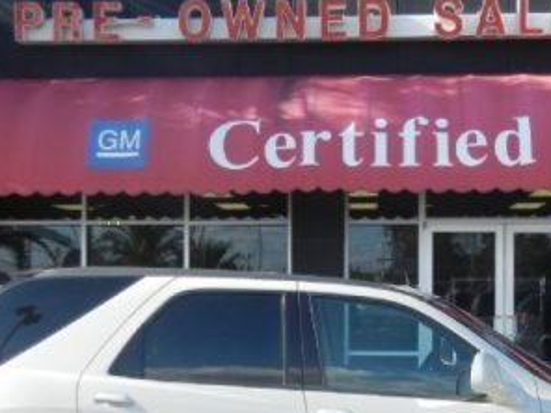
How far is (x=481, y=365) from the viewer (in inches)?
203

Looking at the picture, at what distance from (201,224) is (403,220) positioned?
8.02 feet

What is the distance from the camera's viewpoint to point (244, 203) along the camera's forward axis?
12750 mm

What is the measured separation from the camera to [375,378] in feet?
17.9

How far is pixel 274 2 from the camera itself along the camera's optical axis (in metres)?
12.8

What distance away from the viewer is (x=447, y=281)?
40.5ft

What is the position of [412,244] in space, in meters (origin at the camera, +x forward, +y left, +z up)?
(12.48, -1.65, -0.46)

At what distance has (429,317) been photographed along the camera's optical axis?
5.56 metres

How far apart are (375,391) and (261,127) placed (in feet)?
20.9

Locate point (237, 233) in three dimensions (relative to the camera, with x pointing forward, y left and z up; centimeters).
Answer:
(1275, 46, -33)

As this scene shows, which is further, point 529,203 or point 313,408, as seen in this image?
point 529,203

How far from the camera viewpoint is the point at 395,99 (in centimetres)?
1171

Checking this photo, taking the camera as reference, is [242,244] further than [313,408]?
Yes

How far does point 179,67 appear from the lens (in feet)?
42.1

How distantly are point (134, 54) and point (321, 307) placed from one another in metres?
7.88

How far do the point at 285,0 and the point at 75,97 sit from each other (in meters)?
2.73

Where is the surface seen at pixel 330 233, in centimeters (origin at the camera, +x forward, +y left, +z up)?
(1242, -65, -32)

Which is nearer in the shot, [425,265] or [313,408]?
[313,408]

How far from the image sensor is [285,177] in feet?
36.7

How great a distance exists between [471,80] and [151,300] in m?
7.26

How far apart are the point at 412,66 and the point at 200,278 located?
7.35 m
